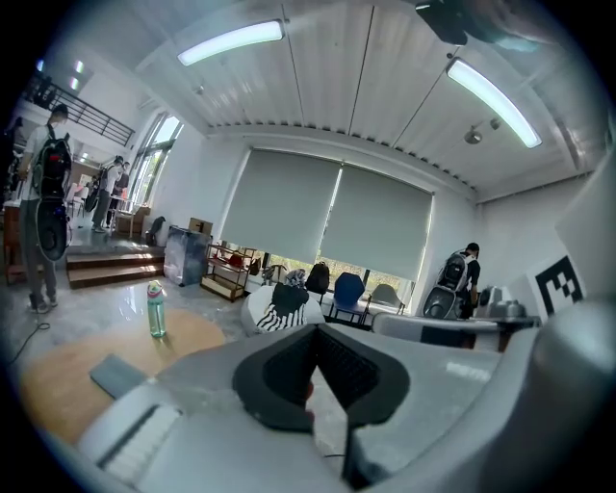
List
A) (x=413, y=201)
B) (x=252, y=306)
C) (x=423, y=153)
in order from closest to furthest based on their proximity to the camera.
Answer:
1. (x=252, y=306)
2. (x=423, y=153)
3. (x=413, y=201)

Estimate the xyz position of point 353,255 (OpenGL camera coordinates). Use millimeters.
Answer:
(629, -96, -2160)

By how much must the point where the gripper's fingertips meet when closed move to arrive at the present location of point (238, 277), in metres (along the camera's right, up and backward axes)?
(-1.006, -0.330, -1.698)

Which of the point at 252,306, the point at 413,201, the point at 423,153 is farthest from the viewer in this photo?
the point at 413,201

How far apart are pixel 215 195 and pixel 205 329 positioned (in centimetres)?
227.1

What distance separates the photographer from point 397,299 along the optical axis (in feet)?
7.03

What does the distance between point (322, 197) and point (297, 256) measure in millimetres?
993

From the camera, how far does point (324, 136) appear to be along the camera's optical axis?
1.88 m

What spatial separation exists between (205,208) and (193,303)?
1.60 metres

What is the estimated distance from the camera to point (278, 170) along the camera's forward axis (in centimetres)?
220.3

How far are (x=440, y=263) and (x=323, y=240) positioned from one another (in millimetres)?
1957

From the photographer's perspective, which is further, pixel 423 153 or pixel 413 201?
pixel 413 201

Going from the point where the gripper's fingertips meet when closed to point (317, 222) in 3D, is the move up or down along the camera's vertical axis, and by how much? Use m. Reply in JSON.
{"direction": "up", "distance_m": 0.458}

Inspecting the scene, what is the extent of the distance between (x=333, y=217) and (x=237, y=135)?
2.27 m

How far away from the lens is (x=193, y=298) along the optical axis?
4.884 feet

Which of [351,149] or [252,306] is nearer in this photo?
[252,306]

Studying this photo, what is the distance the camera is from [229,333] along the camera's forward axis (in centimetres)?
118.0

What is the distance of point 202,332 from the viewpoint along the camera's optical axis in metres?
0.59

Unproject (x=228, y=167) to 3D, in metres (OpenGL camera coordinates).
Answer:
(-1.443, 1.421, -2.096)

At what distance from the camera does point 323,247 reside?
2186mm

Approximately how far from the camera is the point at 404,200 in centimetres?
209.7

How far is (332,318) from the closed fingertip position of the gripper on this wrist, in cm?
205.9

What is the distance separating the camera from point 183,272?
5.299 ft

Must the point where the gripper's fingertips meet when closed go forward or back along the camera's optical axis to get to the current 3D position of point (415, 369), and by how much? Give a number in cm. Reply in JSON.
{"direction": "back", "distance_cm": 5.1}

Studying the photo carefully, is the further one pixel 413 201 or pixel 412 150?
pixel 413 201

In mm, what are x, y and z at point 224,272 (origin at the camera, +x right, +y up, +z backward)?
(-1392, -360, -2084)

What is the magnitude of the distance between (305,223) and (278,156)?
4.242 ft
